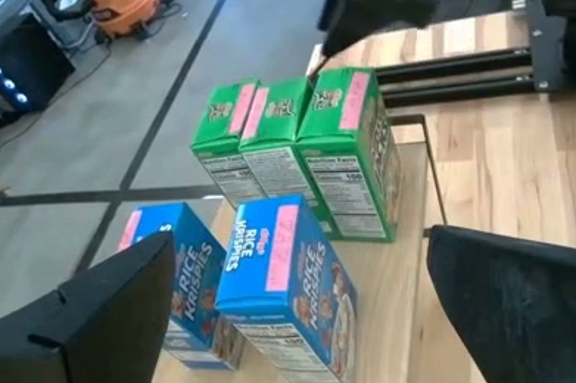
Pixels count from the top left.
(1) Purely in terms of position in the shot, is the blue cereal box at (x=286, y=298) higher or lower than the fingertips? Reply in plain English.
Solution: The blue cereal box at (x=286, y=298) is lower in the shot.
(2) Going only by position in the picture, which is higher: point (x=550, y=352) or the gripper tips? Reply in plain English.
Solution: The gripper tips are higher in the picture.
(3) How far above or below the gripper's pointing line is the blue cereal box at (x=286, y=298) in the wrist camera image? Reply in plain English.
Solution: A correction of 3.6 inches down.
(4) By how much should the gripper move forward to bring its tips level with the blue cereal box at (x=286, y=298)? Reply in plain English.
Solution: Looks like 4.4 inches.
